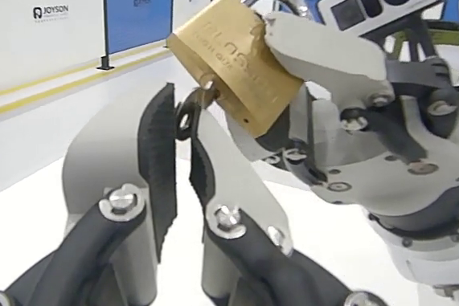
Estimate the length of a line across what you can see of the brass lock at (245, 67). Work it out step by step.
Real size ≈ 4.4 cm
Opposite edges: (197, 14), (283, 110)
Size in pixels = sqrt((283 - 197)^2 + (110 - 14)^2) = 129 px
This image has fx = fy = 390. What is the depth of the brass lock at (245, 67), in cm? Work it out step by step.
Depth = focal length * real size / size in pixels = 390 * 4.4 / 129 = 13.3 cm
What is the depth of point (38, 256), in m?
0.476
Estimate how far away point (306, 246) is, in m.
0.509
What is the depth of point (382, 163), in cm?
16.2
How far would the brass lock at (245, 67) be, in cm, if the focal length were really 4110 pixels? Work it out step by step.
Depth = focal length * real size / size in pixels = 4110 * 4.4 / 129 = 140.2 cm
